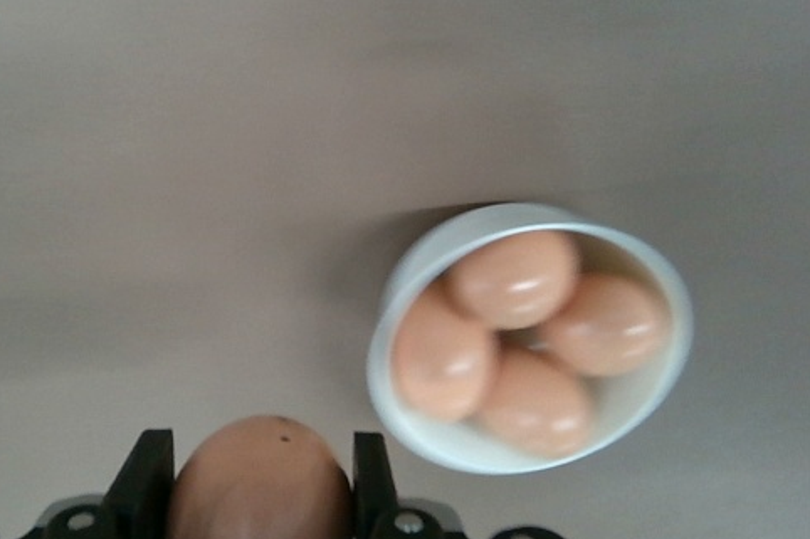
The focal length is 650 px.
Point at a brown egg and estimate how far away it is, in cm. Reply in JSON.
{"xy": [612, 324], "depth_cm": 24.5}
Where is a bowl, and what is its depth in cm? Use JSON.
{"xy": [627, 397], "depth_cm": 27.1}
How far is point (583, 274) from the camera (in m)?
0.259
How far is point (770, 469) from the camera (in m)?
0.346
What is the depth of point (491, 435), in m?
0.275
